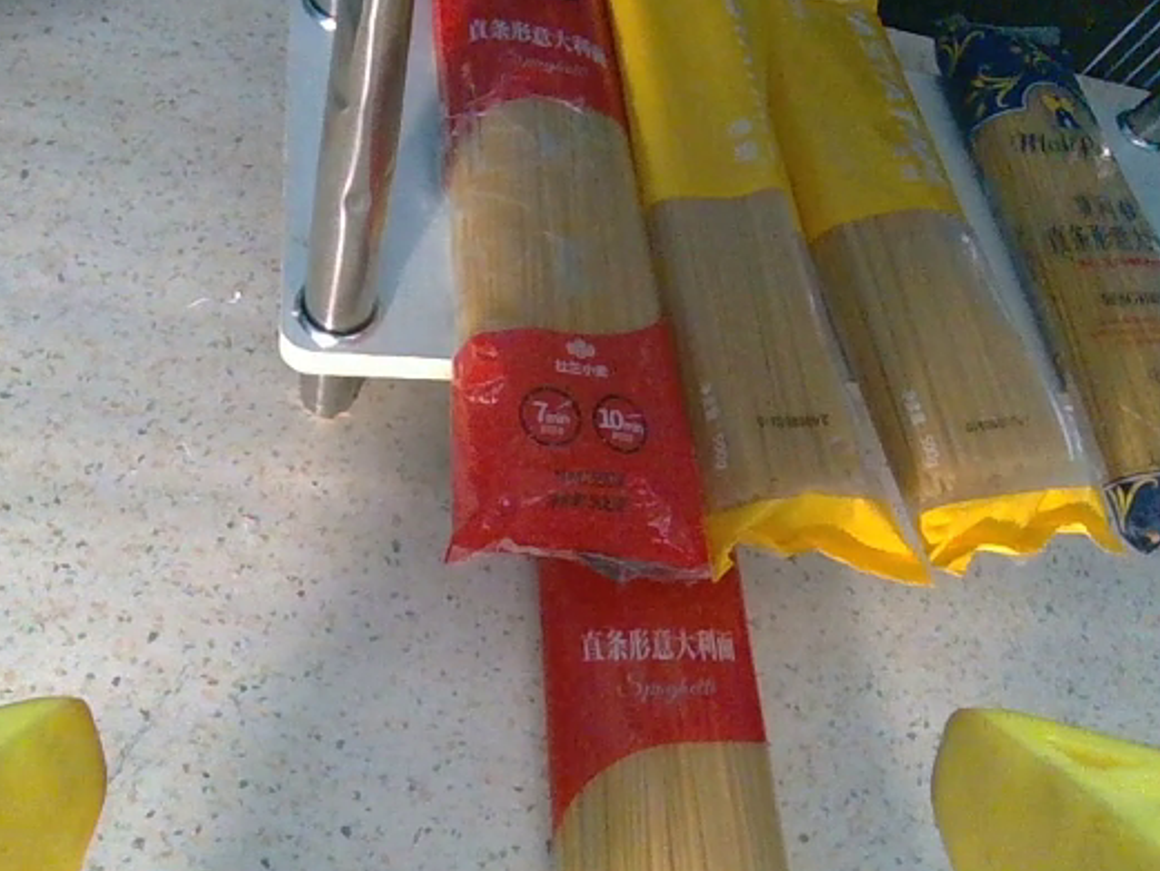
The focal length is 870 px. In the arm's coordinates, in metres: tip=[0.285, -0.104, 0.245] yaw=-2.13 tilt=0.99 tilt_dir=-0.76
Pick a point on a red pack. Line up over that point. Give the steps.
Red pack: pixel (559, 281)
Where the gripper would land: (323, 846)
Offset right in the picture ≈ 0.055 m
Offset up in the picture ≈ 0.177 m
Picture right, in the arm's axes = (cos(yaw), sin(yaw)) = (cos(-2.13), sin(-2.13)) = (-0.531, -0.848)
Picture up, in the arm's axes = (-sin(yaw), cos(yaw)) = (0.848, -0.531)
Move = offset right × picture right + offset up × picture up = 0.055 × (-0.531, -0.848) + 0.177 × (0.848, -0.531) = (0.121, -0.141) m
Goal = tip + move = (0.285, -0.104) + (0.121, -0.141) = (0.406, -0.245) m
Distance to move = √(0.121² + (-0.141)²) = 0.186 m
Already lined up (within 0.02 m)? 0.186 ≥ 0.02, so no
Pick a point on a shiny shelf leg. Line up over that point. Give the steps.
Shiny shelf leg: pixel (366, 125)
Where the gripper would land: (323, 846)
Offset right in the picture ≈ -0.019 m (measured parallel to the ground, though from here the point appears right of the landing spot)
Offset up in the picture ≈ 0.161 m
Picture right, in the arm's axes = (cos(yaw), sin(yaw)) = (cos(-2.13), sin(-2.13)) = (-0.531, -0.848)
Picture up, in the arm's axes = (-sin(yaw), cos(yaw)) = (0.848, -0.531)
Move = offset right × picture right + offset up × picture up = -0.019 × (-0.531, -0.848) + 0.161 × (0.848, -0.531) = (0.147, -0.069) m
Goal = tip + move = (0.285, -0.104) + (0.147, -0.069) = (0.432, -0.173) m
Distance to move = √(0.147² + (-0.069)²) = 0.162 m
Already lined up (within 0.02 m)? 0.162 ≥ 0.02, so no
